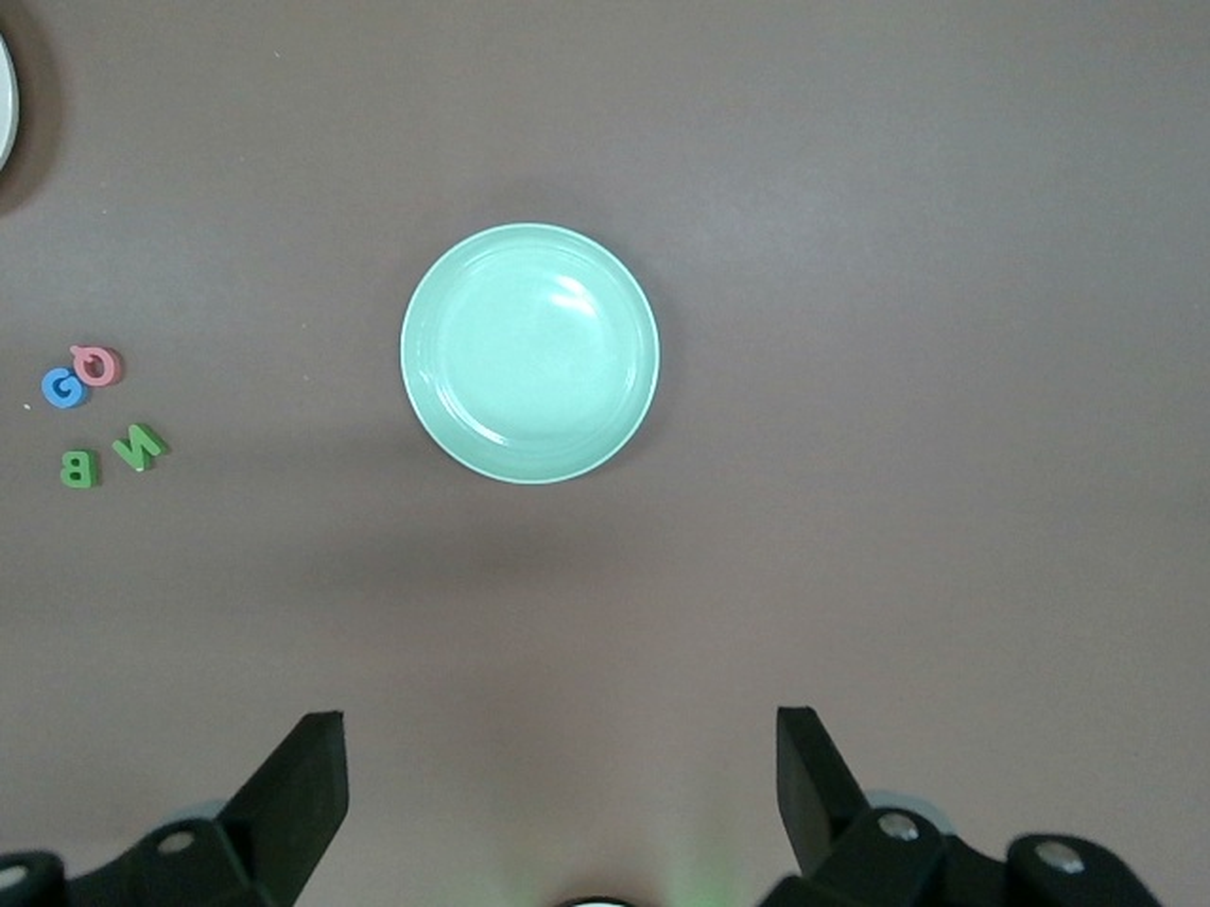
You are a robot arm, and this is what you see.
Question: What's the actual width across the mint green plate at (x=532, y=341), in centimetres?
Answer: My estimate is 19.6 centimetres.

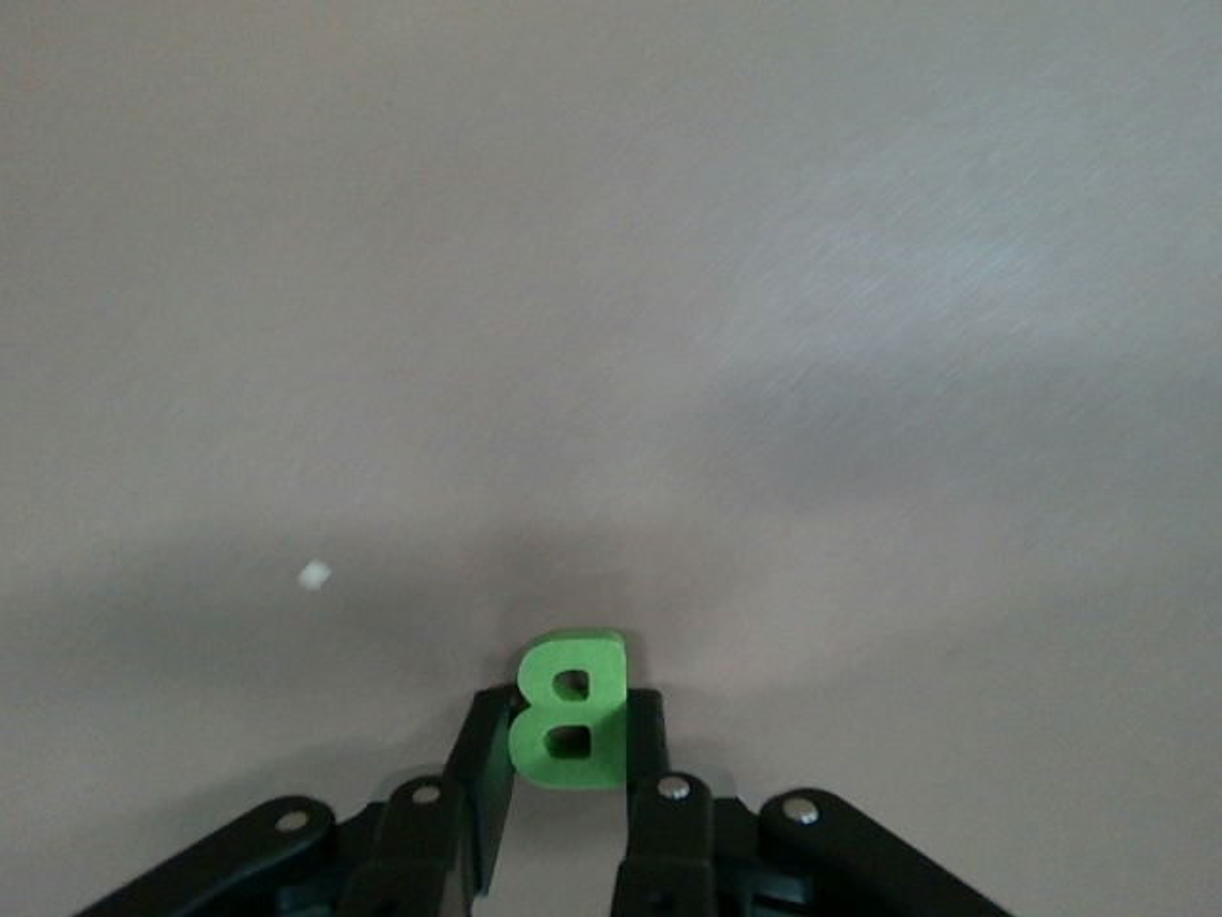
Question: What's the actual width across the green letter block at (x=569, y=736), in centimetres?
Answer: My estimate is 2.0 centimetres.

